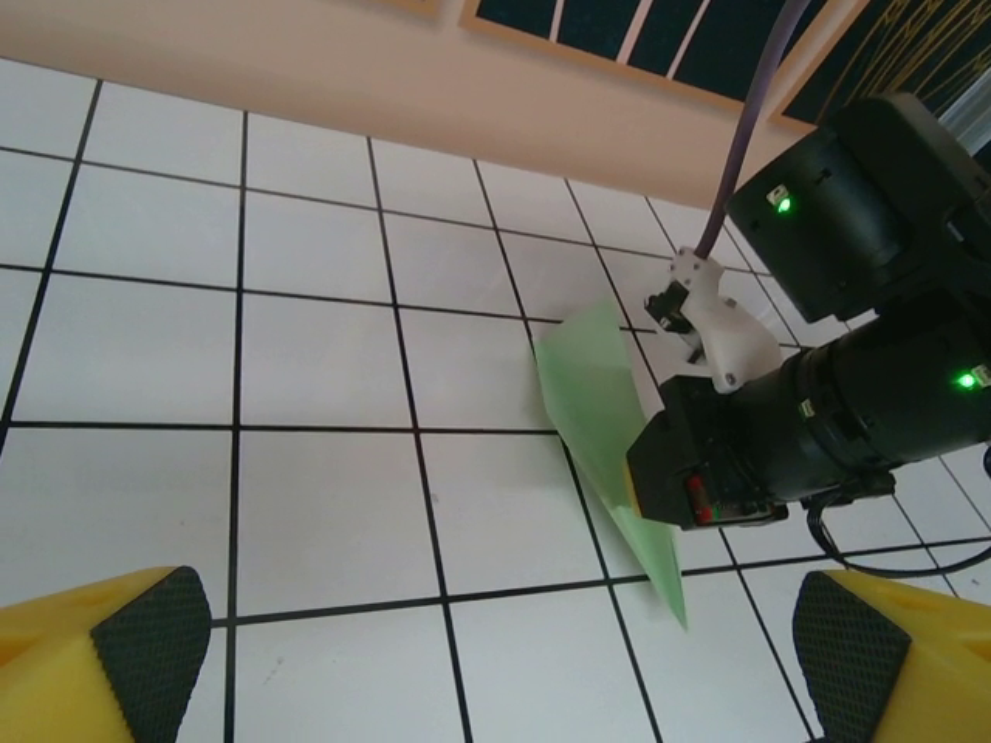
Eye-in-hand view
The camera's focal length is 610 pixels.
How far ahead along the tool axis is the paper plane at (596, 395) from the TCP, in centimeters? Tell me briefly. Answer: Roughly 31.0 centimetres ahead of the tips.
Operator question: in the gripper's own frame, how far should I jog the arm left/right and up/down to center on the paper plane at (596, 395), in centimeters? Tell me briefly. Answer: Shift 7.0 centimetres right and 13.1 centimetres down.
